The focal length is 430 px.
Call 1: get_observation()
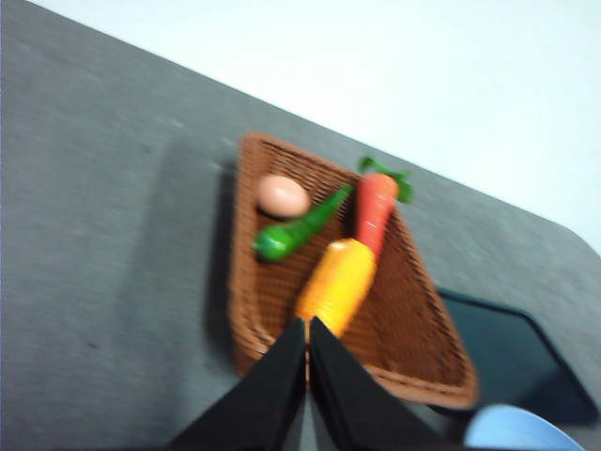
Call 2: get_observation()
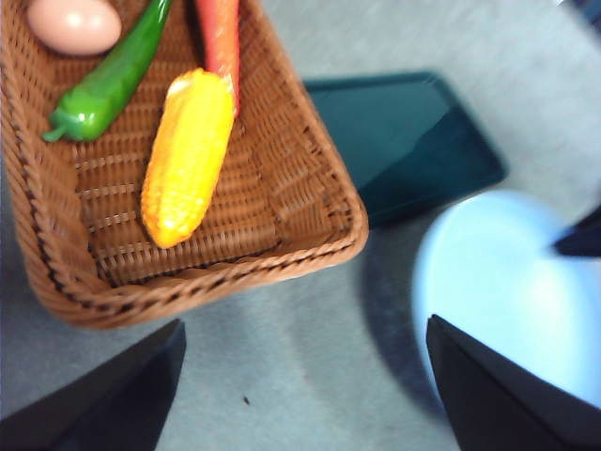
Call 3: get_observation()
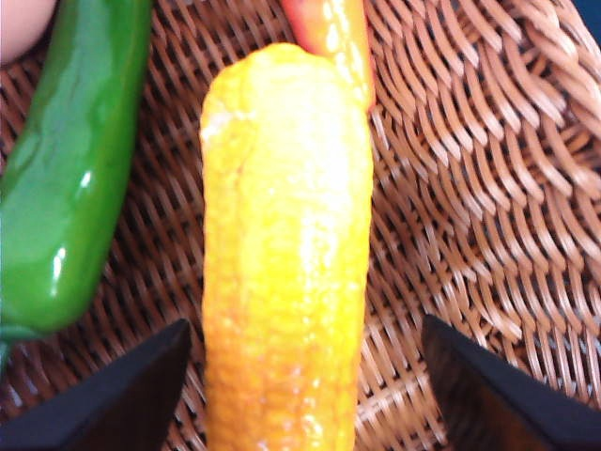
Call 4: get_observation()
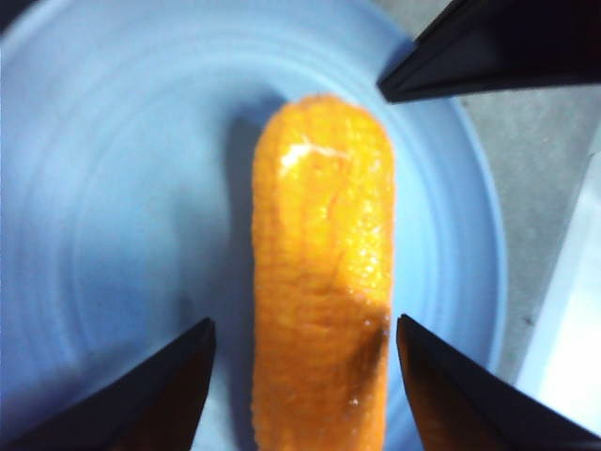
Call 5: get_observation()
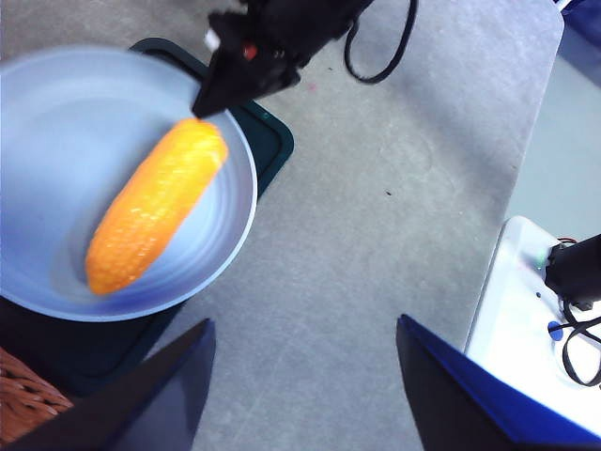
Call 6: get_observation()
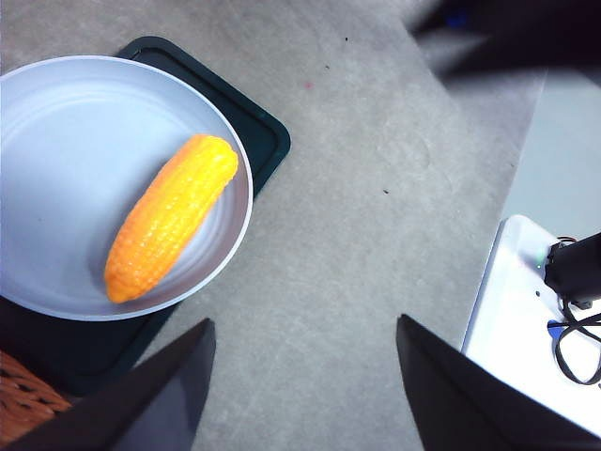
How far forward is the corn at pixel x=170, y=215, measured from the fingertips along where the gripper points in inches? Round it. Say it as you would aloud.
Seven inches
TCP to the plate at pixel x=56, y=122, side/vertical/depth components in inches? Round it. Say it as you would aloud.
Left by eight inches / up by one inch / forward by nine inches
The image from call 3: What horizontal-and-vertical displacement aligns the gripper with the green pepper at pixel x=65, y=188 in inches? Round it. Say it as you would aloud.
Left by three inches / up by two inches
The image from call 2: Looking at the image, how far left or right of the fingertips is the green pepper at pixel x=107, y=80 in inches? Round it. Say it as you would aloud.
Left by five inches
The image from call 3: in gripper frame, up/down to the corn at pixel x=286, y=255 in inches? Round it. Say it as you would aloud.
Up by one inch
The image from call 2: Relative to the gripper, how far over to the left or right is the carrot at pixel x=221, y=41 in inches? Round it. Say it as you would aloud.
Left by three inches
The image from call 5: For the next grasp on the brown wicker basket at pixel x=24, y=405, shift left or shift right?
Left
